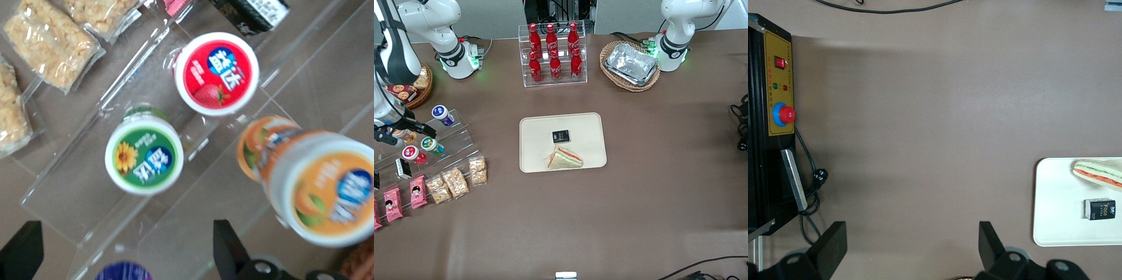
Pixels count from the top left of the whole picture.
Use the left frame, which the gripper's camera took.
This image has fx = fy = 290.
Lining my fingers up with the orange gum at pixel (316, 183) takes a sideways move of 91 mm right.
